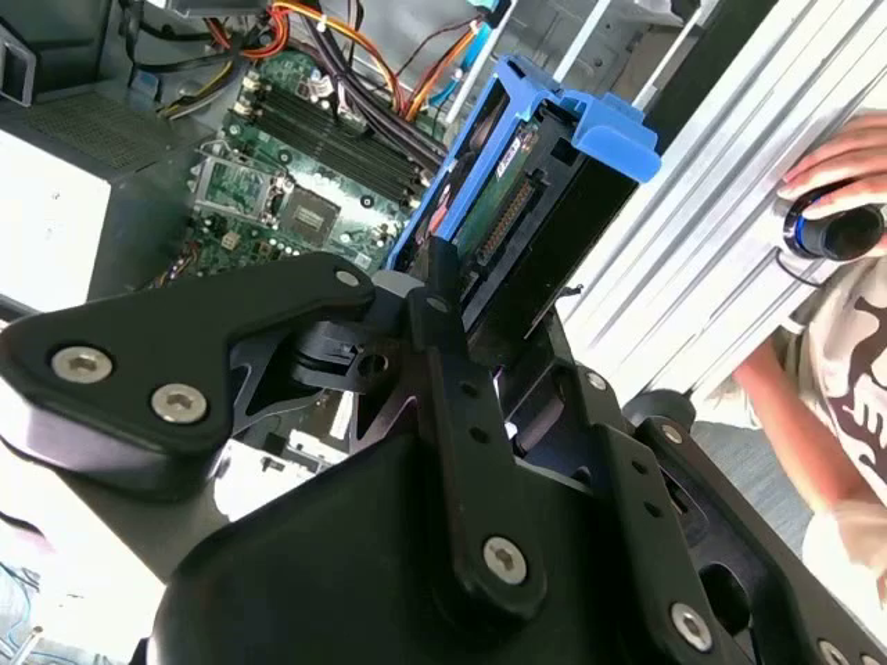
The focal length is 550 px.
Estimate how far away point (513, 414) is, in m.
0.133
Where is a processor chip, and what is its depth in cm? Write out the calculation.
Location: (309, 215)
Endpoints: (287, 204), (332, 228)
Span in pixels = √((332 − 287)² + (228 − 204)²) = 51 px
Physical span ≈ 4.2 cm
Distance = focal length × physical span / span in pixels = 550 × 4.2 / 51 = 45.3 cm
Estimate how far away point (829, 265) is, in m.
0.475
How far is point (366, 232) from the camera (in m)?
0.472
